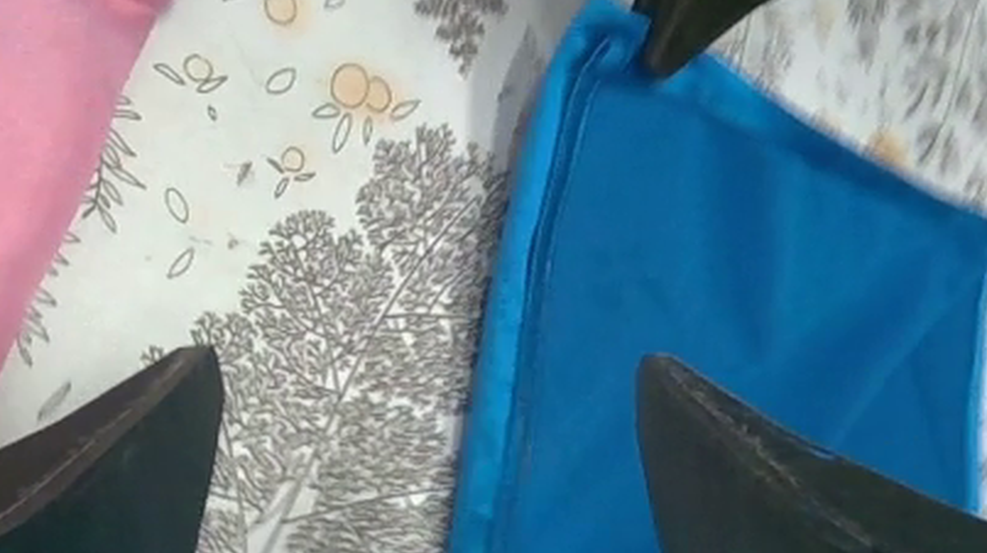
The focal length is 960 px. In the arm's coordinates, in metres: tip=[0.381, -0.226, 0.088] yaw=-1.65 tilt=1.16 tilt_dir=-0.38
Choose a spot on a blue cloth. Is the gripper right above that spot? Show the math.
Blue cloth: at (694, 226)
Spot straight below the gripper: (248, 389)
Gap right in the picture ≈ 0.134 m
Gap up in the picture ≈ 0.052 m
Picture right, in the arm's axes = (cos(yaw), sin(yaw)) = (cos(-1.65), sin(-1.65)) = (-0.079, -0.997)
Picture up, in the arm's axes = (-sin(yaw), cos(yaw)) = (0.997, -0.079)
Move = gap right × picture right + gap up × picture up = 0.134 × (-0.079, -0.997) + 0.052 × (0.997, -0.079) = (0.041, -0.138) m
Target = tip + move = (0.381, -0.226) + (0.041, -0.138) = (0.422, -0.364) m
Distance to move = √(0.041² + (-0.138)²) = 0.144 m
Lined up (within 0.02 m)? 0.144 ≥ 0.02, so no
